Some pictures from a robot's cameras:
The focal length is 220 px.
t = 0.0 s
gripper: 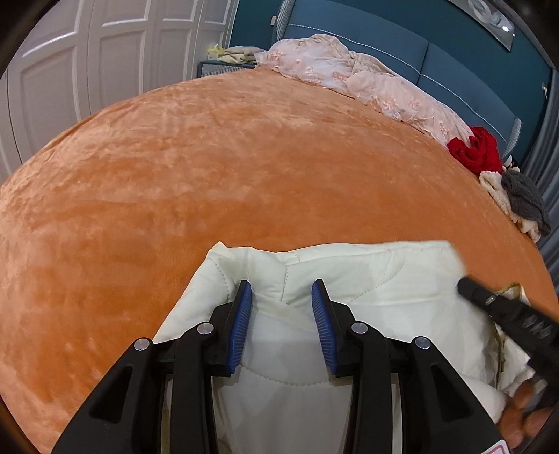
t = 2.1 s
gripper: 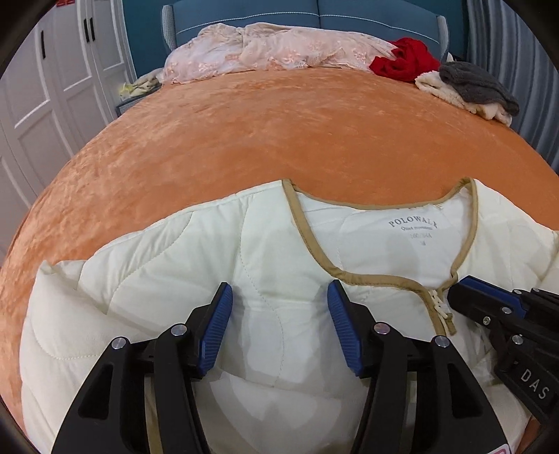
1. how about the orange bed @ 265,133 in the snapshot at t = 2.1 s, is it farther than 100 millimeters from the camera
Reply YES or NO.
YES
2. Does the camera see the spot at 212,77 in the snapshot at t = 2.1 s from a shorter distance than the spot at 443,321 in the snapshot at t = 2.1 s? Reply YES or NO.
NO
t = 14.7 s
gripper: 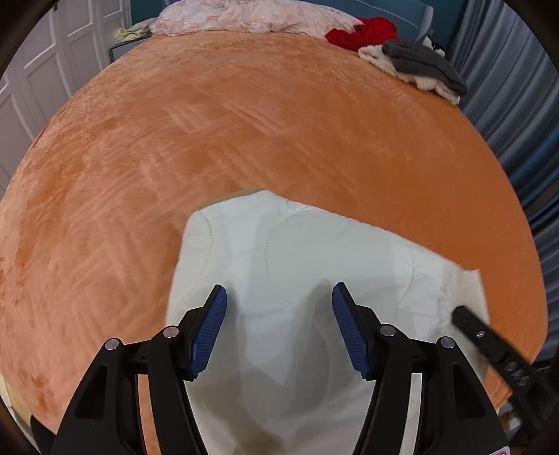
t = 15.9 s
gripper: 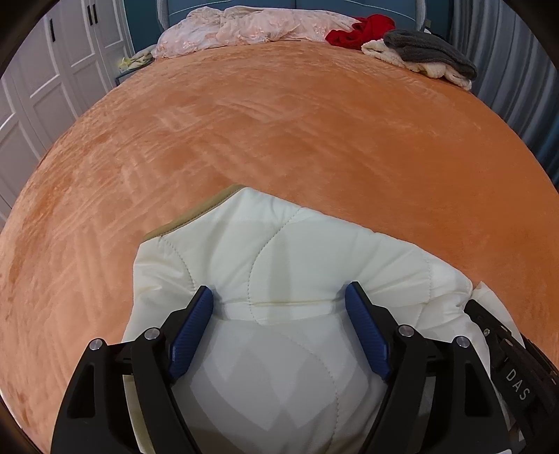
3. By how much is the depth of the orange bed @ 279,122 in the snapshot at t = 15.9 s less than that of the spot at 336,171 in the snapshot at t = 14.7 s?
47 millimeters
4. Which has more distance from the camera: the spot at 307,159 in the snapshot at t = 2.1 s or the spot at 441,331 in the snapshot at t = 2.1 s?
the spot at 307,159 in the snapshot at t = 2.1 s
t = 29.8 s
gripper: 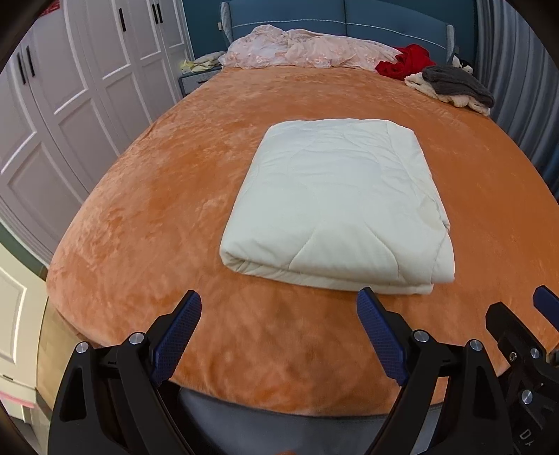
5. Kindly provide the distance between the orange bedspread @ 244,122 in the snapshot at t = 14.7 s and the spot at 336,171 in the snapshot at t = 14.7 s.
168 millimeters
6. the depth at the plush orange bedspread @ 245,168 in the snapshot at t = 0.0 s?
201 millimeters
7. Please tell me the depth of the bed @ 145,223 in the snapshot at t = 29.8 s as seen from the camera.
339 millimeters
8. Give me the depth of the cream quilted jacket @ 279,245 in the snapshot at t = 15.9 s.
118 millimeters
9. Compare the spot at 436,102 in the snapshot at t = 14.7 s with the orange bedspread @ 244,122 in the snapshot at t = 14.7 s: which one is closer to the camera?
the orange bedspread @ 244,122 in the snapshot at t = 14.7 s
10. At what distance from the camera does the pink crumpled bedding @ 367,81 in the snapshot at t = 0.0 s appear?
710 millimeters
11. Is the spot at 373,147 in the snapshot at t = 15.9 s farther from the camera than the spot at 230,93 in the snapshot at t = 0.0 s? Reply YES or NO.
NO
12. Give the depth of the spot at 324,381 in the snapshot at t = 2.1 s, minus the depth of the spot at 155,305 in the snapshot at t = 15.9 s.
-22 millimeters
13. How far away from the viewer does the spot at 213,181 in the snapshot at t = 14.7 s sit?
256 millimeters
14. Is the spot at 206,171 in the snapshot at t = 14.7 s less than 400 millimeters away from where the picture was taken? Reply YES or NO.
YES
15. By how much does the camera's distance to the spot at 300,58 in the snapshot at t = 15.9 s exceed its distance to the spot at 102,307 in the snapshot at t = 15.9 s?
339 millimeters
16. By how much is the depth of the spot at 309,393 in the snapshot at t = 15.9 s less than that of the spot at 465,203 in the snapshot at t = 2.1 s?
67 millimeters
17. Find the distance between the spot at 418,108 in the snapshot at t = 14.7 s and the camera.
497 millimeters
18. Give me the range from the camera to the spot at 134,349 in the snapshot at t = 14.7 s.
64 millimeters
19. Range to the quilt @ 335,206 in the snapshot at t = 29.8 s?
197 millimeters
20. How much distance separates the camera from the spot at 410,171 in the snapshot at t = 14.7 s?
323 millimeters
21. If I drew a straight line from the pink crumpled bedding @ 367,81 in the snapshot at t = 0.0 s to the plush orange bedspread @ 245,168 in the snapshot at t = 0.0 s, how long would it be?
894 millimeters
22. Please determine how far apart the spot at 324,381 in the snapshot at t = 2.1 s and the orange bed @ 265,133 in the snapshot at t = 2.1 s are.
254 millimeters
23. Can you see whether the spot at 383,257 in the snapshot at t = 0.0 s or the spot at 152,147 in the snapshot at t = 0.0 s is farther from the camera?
the spot at 152,147 in the snapshot at t = 0.0 s
